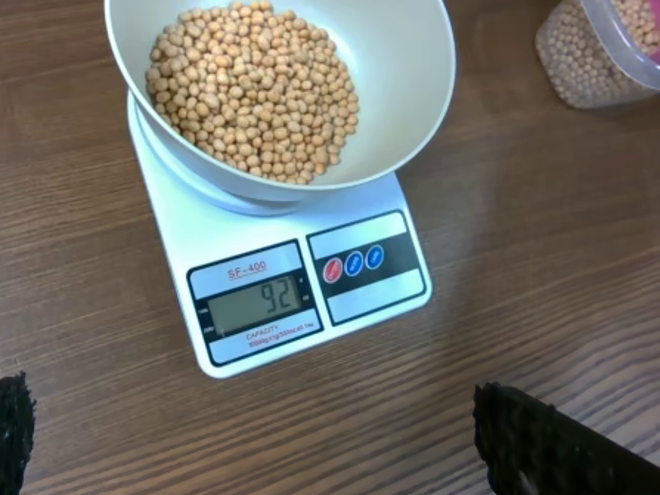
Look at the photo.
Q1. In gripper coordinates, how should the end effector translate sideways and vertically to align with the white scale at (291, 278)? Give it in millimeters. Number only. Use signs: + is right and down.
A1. [15, 70]

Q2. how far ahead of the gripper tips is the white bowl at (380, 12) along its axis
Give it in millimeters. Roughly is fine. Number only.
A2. 229

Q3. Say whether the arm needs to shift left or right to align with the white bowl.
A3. right

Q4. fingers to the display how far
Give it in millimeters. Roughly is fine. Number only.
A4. 175

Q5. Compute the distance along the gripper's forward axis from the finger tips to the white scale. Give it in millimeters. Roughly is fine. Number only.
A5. 166

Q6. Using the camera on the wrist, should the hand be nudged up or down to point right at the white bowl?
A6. up

